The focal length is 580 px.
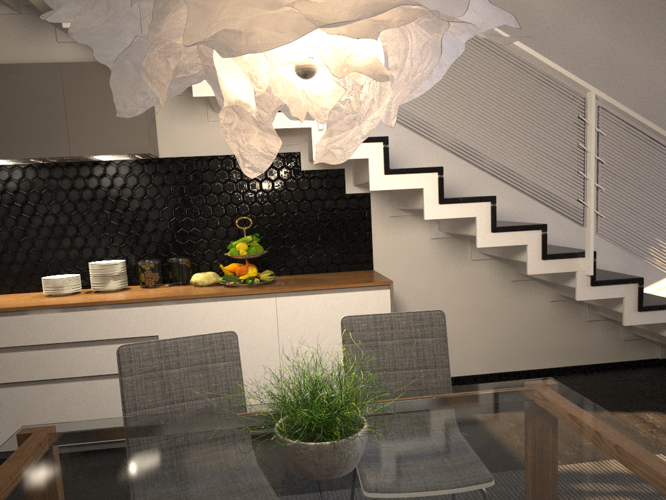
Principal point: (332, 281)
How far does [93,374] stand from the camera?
329 cm

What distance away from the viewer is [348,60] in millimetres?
1214

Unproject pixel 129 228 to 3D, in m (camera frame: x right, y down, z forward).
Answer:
(-1.34, -0.35, 3.78)

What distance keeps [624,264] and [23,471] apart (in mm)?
4104

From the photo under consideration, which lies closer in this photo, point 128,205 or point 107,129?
point 107,129

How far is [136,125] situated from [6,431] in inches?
74.8

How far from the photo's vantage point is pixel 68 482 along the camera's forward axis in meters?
1.45

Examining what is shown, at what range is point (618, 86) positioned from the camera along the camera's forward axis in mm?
4083

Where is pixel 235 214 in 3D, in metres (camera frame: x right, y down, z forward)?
(-0.65, -0.45, 3.85)

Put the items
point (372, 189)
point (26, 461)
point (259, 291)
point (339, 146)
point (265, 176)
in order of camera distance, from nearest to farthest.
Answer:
1. point (339, 146)
2. point (26, 461)
3. point (372, 189)
4. point (259, 291)
5. point (265, 176)

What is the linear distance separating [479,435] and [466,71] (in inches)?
81.8

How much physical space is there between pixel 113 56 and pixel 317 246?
8.45ft

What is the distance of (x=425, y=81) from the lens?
1.60 meters

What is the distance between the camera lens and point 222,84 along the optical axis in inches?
55.1

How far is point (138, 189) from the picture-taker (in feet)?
12.3

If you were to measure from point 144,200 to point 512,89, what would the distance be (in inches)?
92.6

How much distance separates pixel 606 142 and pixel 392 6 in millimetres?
2554

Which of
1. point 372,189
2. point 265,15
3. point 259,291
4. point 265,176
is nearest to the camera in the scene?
point 265,15

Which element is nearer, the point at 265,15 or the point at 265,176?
the point at 265,15

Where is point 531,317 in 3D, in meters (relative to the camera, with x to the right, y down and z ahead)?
(1.46, 0.26, 4.23)

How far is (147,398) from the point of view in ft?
6.64

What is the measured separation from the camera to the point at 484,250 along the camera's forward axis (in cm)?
399

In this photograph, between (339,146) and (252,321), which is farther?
(252,321)
